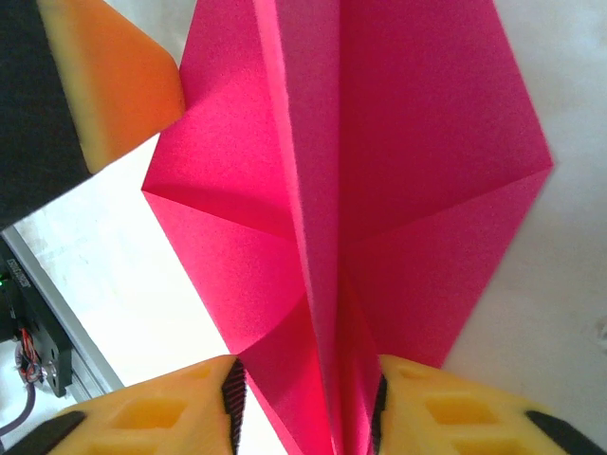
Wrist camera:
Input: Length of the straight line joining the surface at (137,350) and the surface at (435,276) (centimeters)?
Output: 18.8
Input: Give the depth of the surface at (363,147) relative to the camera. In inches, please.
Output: 3.3
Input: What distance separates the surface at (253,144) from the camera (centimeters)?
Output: 9.6
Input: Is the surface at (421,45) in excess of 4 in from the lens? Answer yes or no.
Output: no
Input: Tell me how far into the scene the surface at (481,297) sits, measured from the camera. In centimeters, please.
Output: 8.3
